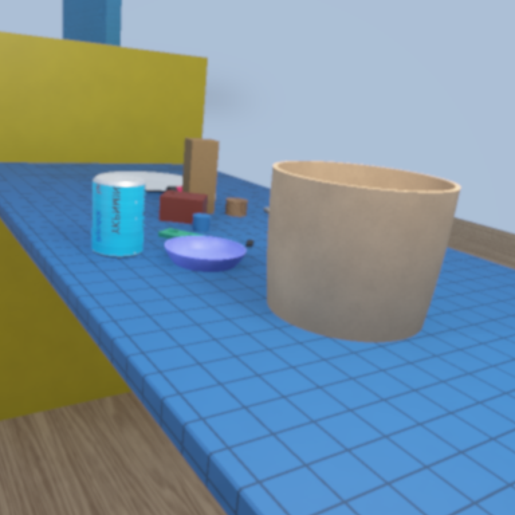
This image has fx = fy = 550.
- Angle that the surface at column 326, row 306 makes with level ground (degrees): 85 deg
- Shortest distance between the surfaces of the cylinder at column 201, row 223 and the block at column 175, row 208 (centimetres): 1.9 centimeters
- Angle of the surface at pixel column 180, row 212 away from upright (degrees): 0 deg
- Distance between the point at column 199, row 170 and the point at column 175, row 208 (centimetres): 10.9 centimeters
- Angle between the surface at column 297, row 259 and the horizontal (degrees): 86 deg
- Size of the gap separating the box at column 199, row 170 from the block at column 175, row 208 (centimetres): 1.1 centimeters
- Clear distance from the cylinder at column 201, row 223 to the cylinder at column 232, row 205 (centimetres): 12.9 centimeters
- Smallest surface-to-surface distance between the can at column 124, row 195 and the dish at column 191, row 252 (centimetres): 3.5 centimeters
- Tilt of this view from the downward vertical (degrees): 73 deg
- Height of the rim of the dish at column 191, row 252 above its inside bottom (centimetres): 1.7 centimeters
